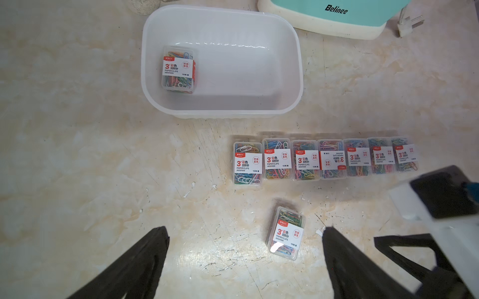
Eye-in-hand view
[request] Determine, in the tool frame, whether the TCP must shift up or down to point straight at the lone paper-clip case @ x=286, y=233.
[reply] down
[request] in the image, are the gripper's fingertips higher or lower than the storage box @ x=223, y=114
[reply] Lower.
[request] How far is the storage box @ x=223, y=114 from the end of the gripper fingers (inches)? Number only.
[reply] 7.0
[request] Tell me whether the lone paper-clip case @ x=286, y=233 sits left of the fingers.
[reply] No.
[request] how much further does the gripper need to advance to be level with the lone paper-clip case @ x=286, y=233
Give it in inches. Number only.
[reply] 4.7
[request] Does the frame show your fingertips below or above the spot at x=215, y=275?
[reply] Above.
